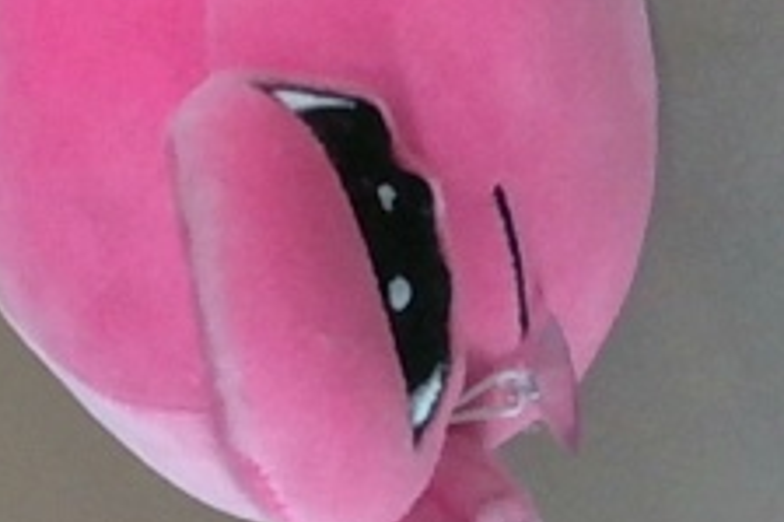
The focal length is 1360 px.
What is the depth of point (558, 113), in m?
0.207
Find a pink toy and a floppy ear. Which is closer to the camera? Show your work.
Pink toy: pixel (306, 85), depth ≈ 18.4 cm
Floppy ear: pixel (330, 453), depth ≈ 16.4 cm
Compare the depths: 16.4 < 18.4
Closer: floppy ear
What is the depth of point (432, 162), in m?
0.191
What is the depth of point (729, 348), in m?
0.365
